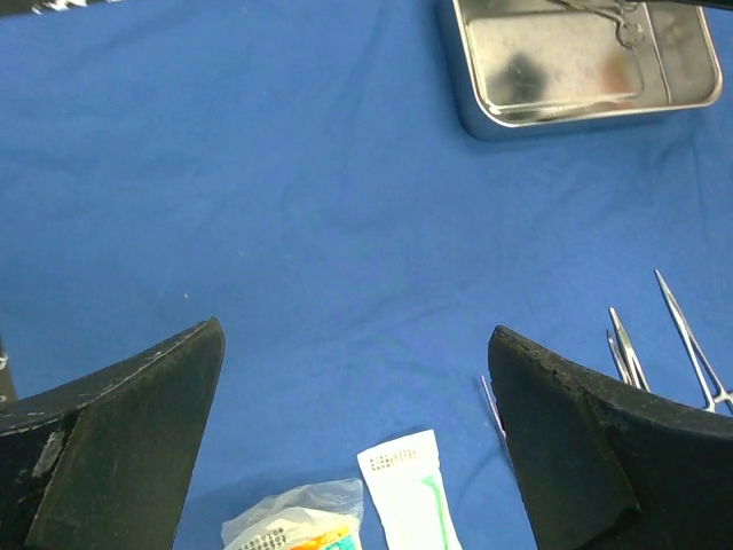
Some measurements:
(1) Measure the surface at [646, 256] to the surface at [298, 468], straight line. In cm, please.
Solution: 34.8 centimeters
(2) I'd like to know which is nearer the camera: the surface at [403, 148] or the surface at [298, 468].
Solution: the surface at [298, 468]
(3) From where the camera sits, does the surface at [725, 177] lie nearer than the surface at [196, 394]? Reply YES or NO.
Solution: NO
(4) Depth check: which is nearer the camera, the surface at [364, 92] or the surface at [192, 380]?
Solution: the surface at [192, 380]
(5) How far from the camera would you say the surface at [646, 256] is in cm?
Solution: 39.9 centimeters
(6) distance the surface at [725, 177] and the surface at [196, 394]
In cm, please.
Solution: 51.5 centimeters
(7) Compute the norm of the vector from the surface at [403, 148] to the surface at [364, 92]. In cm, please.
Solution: 5.6 centimeters
